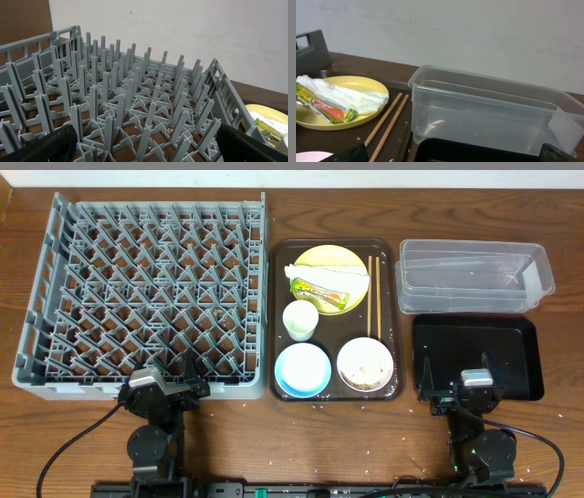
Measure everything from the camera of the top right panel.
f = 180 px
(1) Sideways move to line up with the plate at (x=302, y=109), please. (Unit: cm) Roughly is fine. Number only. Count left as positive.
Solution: +29
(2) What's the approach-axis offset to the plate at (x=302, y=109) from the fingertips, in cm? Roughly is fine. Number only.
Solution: 22
